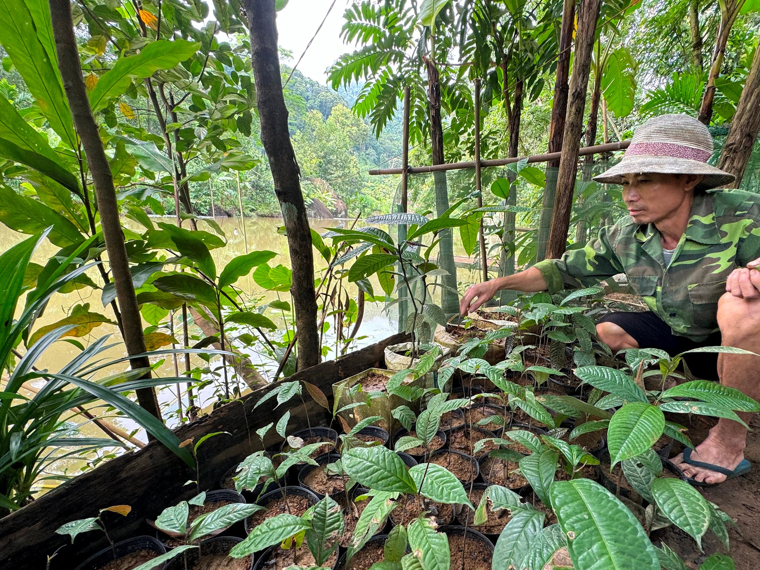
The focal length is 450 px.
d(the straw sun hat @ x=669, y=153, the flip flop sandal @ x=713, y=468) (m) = 0.9
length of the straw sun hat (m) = 0.3
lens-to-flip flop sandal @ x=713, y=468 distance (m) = 1.2
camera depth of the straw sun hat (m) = 1.2
